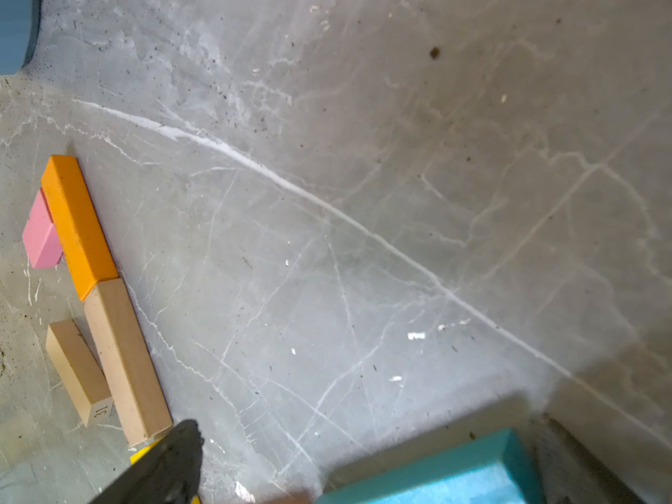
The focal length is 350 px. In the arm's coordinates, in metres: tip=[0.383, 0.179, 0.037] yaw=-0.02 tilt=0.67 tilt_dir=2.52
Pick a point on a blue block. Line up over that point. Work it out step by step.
Blue block: at (462, 500)
Going straight down, the gripper lands at: (413, 389)
Offset right in the image: about 0.021 m
Offset up in the image: about -0.018 m
Image right, in the arm's axes = (cos(yaw), sin(yaw)) = (cos(-0.02), sin(-0.02)) = (1.000, -0.020)
Image up, in the arm's axes = (-sin(yaw), cos(yaw)) = (0.020, 1.000)
Move = offset right * image right + offset up * image up = 0.021 * (1.000, -0.020) + (-0.018) * (0.020, 1.000) = (0.021, -0.018) m
Target = tip + move = (0.383, 0.179) + (0.021, -0.018) = (0.404, 0.161) m
Distance to move = sqrt(0.021^2 + (-0.018)^2) = 0.028 m
Lined up to begin with (within 0.02 m)? 0.028 >= 0.02, so no
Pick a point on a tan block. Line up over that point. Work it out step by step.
Tan block: at (144, 414)
Going straight down, the gripper lands at: (413, 389)
Offset right in the image: about -0.158 m
Offset up in the image: about -0.053 m
Image right, in the arm's axes = (cos(yaw), sin(yaw)) = (cos(-0.02), sin(-0.02)) = (1.000, -0.020)
Image up, in the arm's axes = (-sin(yaw), cos(yaw)) = (0.020, 1.000)
Move = offset right * image right + offset up * image up = -0.158 * (1.000, -0.020) + (-0.053) * (0.020, 1.000) = (-0.159, -0.050) m
Target = tip + move = (0.383, 0.179) + (-0.159, -0.050) = (0.224, 0.129) m
Distance to move = sqrt((-0.159)^2 + (-0.050)^2) = 0.167 m
Lined up to begin with (within 0.02 m)? 0.167 >= 0.02, so no
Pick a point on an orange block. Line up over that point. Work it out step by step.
Orange block: at (70, 204)
Going straight down, the gripper lands at: (413, 389)
Offset right in the image: about -0.232 m
Offset up in the image: about 0.056 m
Image right, in the arm's axes = (cos(yaw), sin(yaw)) = (cos(-0.02), sin(-0.02)) = (1.000, -0.020)
Image up, in the arm's axes = (-sin(yaw), cos(yaw)) = (0.020, 1.000)
Move = offset right * image right + offset up * image up = -0.232 * (1.000, -0.020) + 0.056 * (0.020, 1.000) = (-0.231, 0.061) m
Target = tip + move = (0.383, 0.179) + (-0.231, 0.061) = (0.152, 0.240) m
Distance to move = sqrt((-0.231)^2 + 0.061^2) = 0.239 m
Lined up to begin with (within 0.02 m)? 0.239 >= 0.02, so no
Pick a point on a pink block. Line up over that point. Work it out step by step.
Pink block: at (42, 243)
Going straight down, the gripper lands at: (413, 389)
Offset right in the image: about -0.285 m
Offset up in the image: about 0.029 m
Image right, in the arm's axes = (cos(yaw), sin(yaw)) = (cos(-0.02), sin(-0.02)) = (1.000, -0.020)
Image up, in the arm's axes = (-sin(yaw), cos(yaw)) = (0.020, 1.000)
Move = offset right * image right + offset up * image up = -0.285 * (1.000, -0.020) + 0.029 * (0.020, 1.000) = (-0.284, 0.035) m
Target = tip + move = (0.383, 0.179) + (-0.284, 0.035) = (0.099, 0.214) m
Distance to move = sqrt((-0.284)^2 + 0.035^2) = 0.286 m
Lined up to begin with (within 0.02 m)? 0.286 >= 0.02, so no
